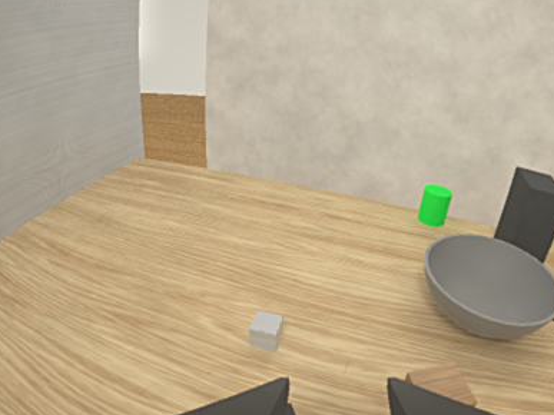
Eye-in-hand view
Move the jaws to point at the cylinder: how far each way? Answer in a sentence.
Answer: To face the cylinder head-on, the hand should translate 11.3 cm right and 4.7 cm up.
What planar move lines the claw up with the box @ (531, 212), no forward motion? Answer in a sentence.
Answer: In the plane perpendicular to the gripper's axis, the tool must move to align with the box @ (531, 212) by 19.2 cm right and 4.6 cm up.
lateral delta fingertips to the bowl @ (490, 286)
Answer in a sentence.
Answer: For the fingers to line up with the bowl, the hand should shift 14.8 cm right.
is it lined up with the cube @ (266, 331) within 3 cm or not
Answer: nope
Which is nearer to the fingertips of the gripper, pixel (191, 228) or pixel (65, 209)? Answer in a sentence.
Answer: The hand is nearer to either pixel (191, 228) or pixel (65, 209), and that one is pixel (191, 228).
